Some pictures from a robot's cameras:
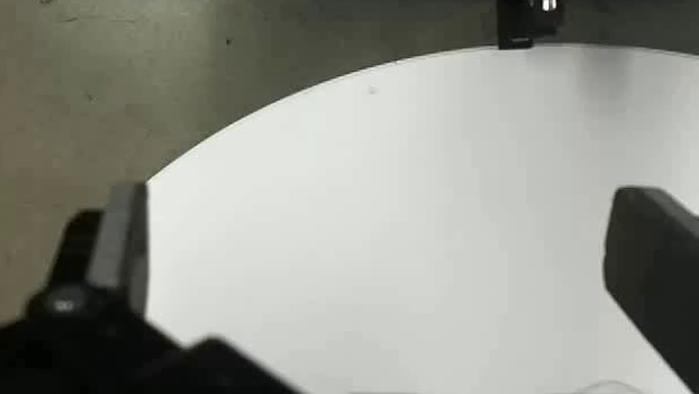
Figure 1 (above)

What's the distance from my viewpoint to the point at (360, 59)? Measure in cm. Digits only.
145.9
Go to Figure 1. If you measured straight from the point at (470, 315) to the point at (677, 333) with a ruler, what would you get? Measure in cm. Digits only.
50.0
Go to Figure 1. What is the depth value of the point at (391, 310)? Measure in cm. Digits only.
64.6
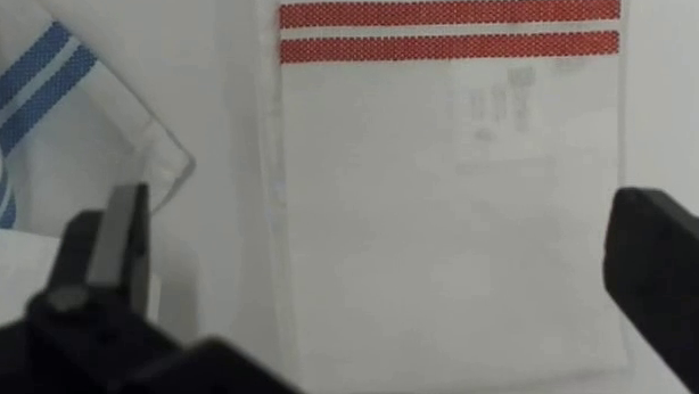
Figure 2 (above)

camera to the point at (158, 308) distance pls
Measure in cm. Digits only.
38.1
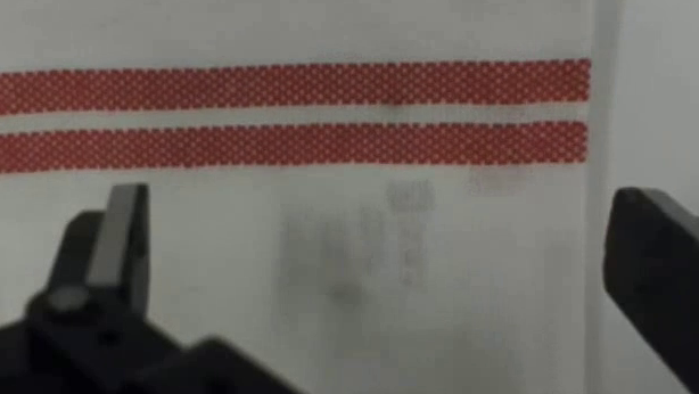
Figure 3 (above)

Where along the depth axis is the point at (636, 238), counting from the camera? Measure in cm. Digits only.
15.9
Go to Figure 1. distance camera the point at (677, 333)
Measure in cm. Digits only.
14.8
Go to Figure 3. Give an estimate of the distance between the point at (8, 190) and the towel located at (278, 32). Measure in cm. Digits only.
8.2
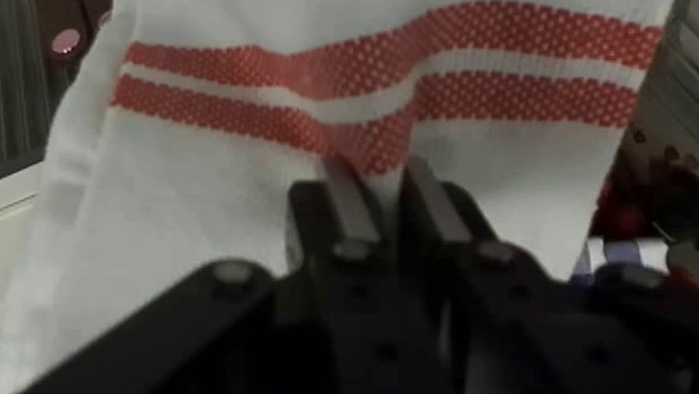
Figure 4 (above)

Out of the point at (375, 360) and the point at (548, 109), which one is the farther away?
point at (548, 109)
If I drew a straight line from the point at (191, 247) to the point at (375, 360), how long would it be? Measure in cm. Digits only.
8.3
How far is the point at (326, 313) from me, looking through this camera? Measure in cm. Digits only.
11.0
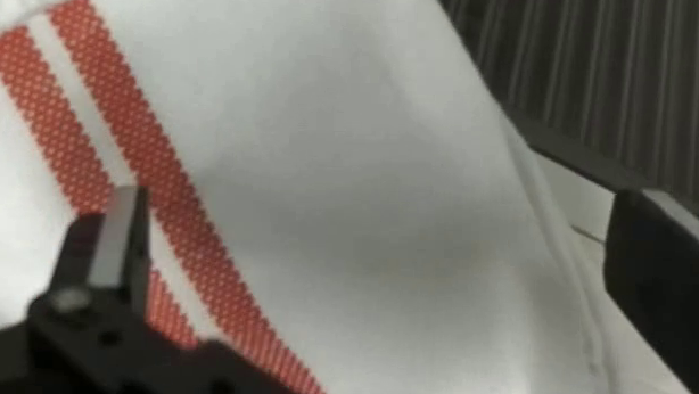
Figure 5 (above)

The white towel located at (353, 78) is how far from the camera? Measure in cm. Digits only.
19.5
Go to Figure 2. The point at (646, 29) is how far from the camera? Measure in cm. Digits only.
38.6
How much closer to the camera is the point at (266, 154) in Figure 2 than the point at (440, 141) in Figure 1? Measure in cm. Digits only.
25.7
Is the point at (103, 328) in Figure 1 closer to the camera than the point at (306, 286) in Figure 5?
yes
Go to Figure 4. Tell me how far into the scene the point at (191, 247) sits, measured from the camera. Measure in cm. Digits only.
17.5
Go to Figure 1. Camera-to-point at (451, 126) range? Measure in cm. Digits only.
62.8
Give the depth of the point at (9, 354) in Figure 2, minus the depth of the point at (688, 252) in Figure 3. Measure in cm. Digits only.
-3.5
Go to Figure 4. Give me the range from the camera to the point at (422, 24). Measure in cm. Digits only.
17.0
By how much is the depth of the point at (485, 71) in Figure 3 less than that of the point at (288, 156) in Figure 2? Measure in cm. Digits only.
16.0
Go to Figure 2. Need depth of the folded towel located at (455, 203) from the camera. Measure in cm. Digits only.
38.8
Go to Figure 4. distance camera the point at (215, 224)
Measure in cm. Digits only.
17.5
